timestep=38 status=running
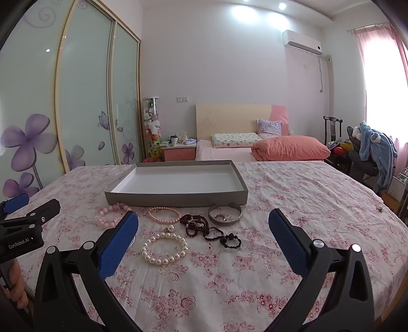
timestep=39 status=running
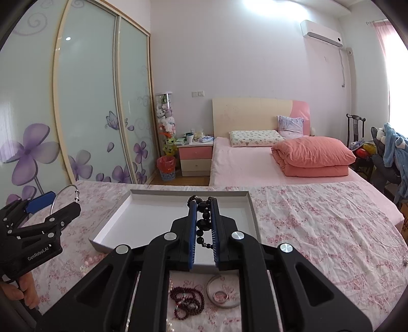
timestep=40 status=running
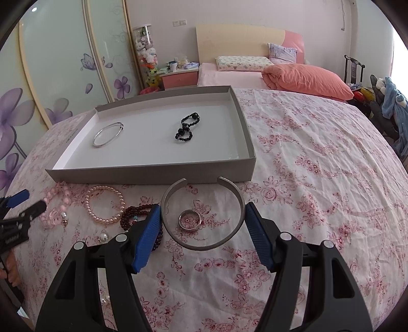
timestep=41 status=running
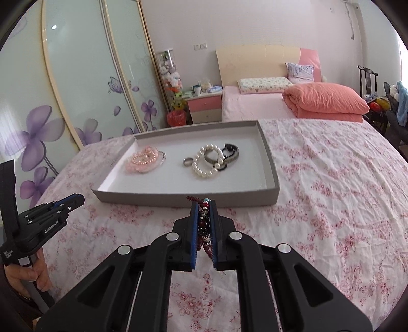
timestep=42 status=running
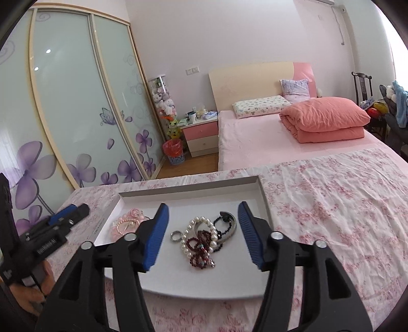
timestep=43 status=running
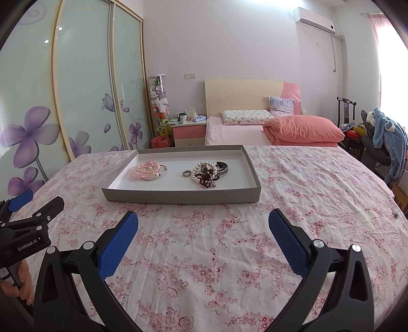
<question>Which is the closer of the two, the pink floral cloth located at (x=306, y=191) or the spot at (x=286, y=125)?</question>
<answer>The pink floral cloth located at (x=306, y=191) is nearer.</answer>
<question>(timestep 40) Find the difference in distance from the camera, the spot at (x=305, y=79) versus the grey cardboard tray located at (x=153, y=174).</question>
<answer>By about 25.2 in.</answer>
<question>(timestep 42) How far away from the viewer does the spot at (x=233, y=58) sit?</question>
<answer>Estimated at 66.8 in.</answer>
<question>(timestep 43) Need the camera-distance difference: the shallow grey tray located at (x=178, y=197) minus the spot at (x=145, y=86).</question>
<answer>Depth difference is -70.0 in.</answer>
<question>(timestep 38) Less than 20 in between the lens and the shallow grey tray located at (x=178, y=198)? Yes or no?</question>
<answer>Yes</answer>
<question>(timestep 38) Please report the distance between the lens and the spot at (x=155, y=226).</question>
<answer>It's 10.5 in away.</answer>
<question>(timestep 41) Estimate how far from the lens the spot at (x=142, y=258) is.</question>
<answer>2.6 in or so.</answer>
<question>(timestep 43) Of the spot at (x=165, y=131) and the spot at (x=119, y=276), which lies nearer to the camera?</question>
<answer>the spot at (x=119, y=276)</answer>
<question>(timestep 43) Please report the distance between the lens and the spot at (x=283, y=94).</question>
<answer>Maybe 78.2 in.</answer>
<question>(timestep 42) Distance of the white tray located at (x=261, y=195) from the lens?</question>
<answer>It's roughly 10.2 in from the lens.</answer>
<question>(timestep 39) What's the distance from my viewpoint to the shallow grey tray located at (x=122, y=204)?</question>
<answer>14.7 in or so.</answer>
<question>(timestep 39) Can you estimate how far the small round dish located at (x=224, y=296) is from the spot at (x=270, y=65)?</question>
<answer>Somewhere around 98.2 in.</answer>
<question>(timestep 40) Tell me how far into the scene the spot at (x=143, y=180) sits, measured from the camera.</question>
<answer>The spot at (x=143, y=180) sits about 6.5 in away.</answer>
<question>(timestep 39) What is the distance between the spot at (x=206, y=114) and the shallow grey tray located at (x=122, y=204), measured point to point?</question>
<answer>Best guess: 79.6 in.</answer>
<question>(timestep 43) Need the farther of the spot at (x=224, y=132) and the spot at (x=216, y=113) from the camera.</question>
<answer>Probably the spot at (x=216, y=113).</answer>
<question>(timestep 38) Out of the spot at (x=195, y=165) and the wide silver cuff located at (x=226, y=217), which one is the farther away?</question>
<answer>The spot at (x=195, y=165) sits farther back.</answer>
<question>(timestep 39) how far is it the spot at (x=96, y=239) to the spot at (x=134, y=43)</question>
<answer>About 86.7 in, straight-line.</answer>
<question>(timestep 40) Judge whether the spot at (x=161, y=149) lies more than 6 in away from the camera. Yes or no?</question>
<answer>Yes</answer>
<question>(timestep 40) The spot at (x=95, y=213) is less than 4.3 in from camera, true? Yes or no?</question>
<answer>No</answer>
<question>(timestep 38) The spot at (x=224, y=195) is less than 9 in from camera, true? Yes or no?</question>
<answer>No</answer>
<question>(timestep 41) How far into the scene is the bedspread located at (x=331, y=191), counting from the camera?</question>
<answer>It's about 7.2 in away.</answer>
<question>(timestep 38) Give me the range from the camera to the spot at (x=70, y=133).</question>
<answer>Around 34.6 in.</answer>
